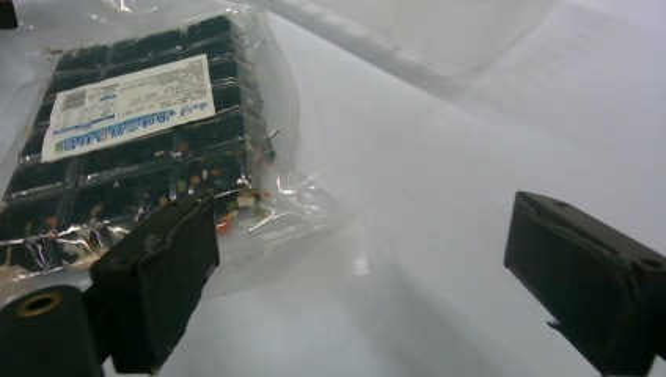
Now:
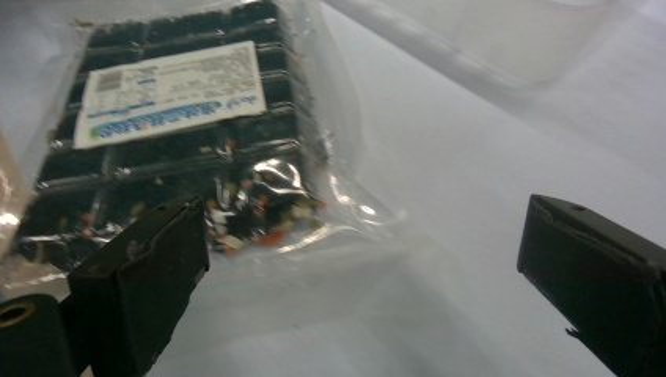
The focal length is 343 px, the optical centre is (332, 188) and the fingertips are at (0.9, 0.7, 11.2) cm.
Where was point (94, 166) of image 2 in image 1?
[58, 176]
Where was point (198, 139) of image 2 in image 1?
[154, 144]
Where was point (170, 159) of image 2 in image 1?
[127, 164]
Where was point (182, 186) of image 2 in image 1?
[138, 187]
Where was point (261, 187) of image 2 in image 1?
[209, 182]
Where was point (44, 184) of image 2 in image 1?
[13, 195]
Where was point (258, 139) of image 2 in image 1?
[207, 140]
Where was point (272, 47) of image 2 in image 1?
[223, 58]
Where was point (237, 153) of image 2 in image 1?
[189, 154]
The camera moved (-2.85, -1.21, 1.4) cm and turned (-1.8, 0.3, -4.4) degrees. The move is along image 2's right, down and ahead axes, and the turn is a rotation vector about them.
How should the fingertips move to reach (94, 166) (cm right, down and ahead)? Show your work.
Match in image 1: (58, 176)
Lens distortion: small
With the camera's turn undone = (58, 176) rotated by (1.8, -0.3, 4.4) degrees = (56, 144)
Disparity in x = 56 − 94 = -38 px
Pixels from centre = 56 − 332 = -276 px
Depth = (focal length × move right − pixels from centre × move ahead) ÷ disparity = (343 × (-2.85) − (-276) × 1.4) ÷ (-38) = (-977.55 − (-386.4)) ÷ (-38) = -591.15 ÷ (-38) = 15.6 cm
Right of the camera ≈ -11.0 cm
Down from the camera ≈ -1.0 cm
Offset = (right, down, depth) − fingertips = (-11.0, -1.0, 15.6) − (0.9, 0.7, 11.2) = (-11.9, -1.7, 4.4) cm
Would closing now pinch that exact spot? no
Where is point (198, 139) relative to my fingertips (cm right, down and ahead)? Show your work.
Match in image 1: (154, 144)
Lens distortion: small
With the camera's turn undone = (154, 144) rotated by (1.8, -0.3, 4.4) degrees = (155, 119)
Disparity in x = 155 − 198 = -43 px
Pixels from centre = 155 − 332 = -177 px
Depth = (focal length × move right − pixels from centre × move ahead) ÷ disparity = (343 × (-2.85) − (-177) × 1.4) ÷ (-43) = (-977.55 − (-247.8)) ÷ (-43) = -729.75 ÷ (-43) = 17.0 cm
Right of the camera = (x − centre x) × depth ÷ focal length = (198 − 332) × 17.0 ÷ 343 = -6.6 cm
Down from the camera = (y − centre y) × depth ÷ focal length = (139 − 188) × 17.0 ÷ 343 = -2.4 cm
Offset = (right, down, depth) − fingertips = (-6.6, -2.4, 17.0) − (0.9, 0.7, 11.2) = (-7.5, -3.1, 5.8) cm
Would closing now pinch that exact spot? no
